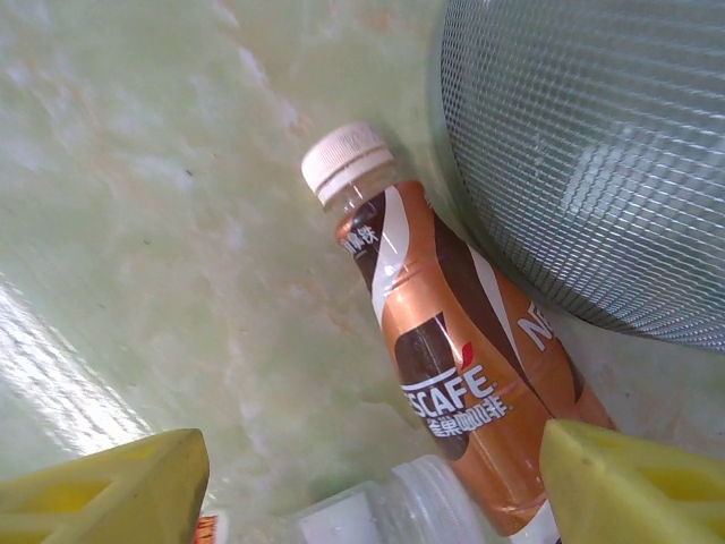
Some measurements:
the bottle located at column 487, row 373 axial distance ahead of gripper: 0.04 m.
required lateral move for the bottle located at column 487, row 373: Right.
